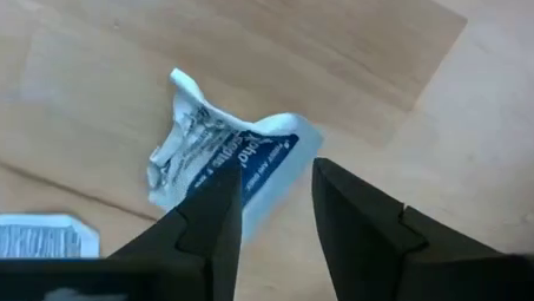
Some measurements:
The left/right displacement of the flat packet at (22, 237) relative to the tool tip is 8 centimeters left.
